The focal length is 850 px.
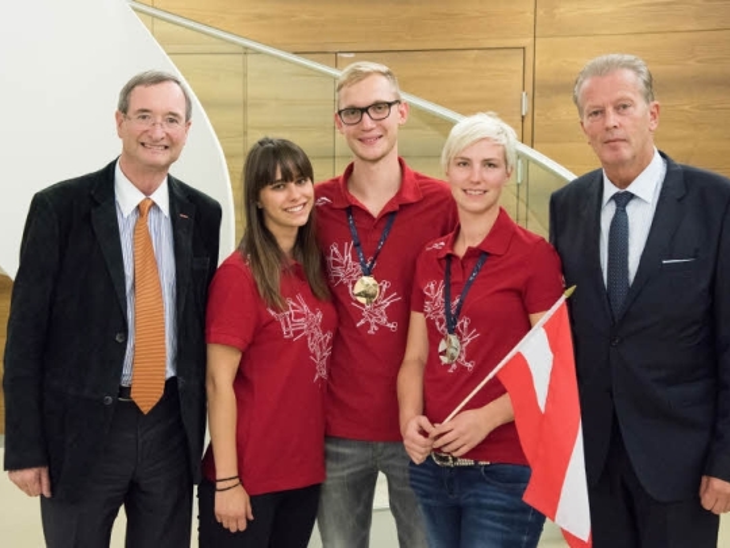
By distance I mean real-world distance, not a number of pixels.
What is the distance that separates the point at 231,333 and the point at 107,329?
0.31 m

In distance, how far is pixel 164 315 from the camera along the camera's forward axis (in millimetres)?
2219

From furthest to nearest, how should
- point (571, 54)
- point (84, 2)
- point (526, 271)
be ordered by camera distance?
point (571, 54) → point (84, 2) → point (526, 271)

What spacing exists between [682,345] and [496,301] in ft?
1.52

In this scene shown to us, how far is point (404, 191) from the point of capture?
2.36m

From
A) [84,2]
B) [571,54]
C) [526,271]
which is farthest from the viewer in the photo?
[571,54]

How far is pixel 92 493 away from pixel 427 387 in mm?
888

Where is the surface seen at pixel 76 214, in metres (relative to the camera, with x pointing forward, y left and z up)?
(2.19, 0.74, 0.15)

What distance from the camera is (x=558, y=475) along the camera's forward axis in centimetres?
192

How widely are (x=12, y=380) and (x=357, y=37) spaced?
411 centimetres

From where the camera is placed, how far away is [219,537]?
2.20 meters

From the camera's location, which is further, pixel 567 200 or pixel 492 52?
pixel 492 52

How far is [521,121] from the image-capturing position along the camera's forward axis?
558cm

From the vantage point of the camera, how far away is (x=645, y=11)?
17.5 feet

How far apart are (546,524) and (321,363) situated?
238 centimetres

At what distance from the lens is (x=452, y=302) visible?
2.08 m

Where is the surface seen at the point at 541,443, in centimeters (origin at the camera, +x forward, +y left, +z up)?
(195, -40, -39)

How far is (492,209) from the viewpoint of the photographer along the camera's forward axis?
2126mm

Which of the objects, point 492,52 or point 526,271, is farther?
point 492,52

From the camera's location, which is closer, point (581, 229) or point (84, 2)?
point (581, 229)

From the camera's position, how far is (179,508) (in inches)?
90.5

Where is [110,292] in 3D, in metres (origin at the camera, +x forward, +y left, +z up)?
(2.17, 0.64, -0.05)

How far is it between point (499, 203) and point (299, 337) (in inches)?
24.4
